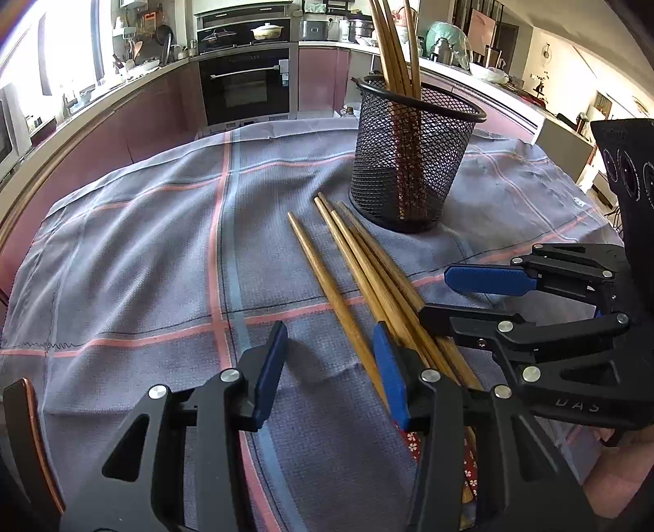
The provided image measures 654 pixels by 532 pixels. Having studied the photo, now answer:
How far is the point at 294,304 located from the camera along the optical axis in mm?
138

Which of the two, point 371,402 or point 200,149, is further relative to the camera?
point 200,149

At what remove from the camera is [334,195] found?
0.200 meters

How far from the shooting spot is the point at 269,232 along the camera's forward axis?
0.169m

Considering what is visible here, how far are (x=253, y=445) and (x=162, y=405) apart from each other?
0.053 meters

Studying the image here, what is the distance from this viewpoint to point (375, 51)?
1.109 m

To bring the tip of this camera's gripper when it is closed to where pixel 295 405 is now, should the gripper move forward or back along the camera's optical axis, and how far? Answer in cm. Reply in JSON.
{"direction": "back", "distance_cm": 2.6}

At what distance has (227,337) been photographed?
12.1cm

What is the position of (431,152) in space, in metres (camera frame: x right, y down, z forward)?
(0.062, -0.068, 0.133)

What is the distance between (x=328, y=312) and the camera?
5.38 inches

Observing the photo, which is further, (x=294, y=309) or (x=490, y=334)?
(x=294, y=309)

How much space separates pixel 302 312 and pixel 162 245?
113 millimetres

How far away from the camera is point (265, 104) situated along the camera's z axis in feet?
6.137

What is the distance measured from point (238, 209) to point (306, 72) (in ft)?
7.310

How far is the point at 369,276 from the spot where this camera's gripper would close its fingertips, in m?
0.039

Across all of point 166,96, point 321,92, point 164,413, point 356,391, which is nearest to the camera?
point 164,413

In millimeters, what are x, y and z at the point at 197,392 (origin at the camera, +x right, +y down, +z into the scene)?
(-45, 44, 70)

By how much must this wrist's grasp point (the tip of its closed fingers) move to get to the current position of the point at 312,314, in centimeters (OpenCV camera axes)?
(-0.8, -0.8, 0.5)

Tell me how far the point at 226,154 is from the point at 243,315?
0.188 meters

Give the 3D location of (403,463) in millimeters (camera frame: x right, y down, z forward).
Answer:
(35, 93, 87)

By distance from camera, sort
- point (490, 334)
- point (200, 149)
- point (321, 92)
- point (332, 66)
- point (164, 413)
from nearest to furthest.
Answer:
point (164, 413)
point (490, 334)
point (200, 149)
point (332, 66)
point (321, 92)

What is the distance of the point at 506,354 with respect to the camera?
75 mm

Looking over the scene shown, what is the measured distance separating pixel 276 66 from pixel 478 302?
89.75 inches

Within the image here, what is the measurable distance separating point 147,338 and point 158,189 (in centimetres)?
14.9

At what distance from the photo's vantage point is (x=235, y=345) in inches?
4.69

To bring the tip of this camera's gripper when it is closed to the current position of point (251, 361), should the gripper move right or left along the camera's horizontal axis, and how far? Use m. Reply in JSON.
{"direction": "left", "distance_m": 0.030}

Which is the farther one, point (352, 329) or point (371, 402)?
point (352, 329)
